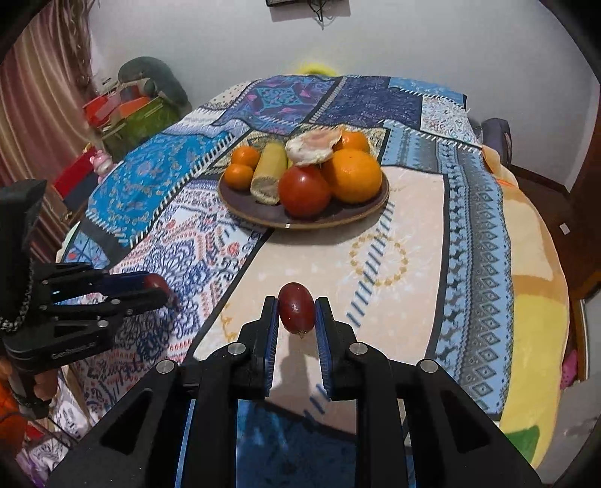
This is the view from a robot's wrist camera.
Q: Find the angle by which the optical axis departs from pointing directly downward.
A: 39 degrees
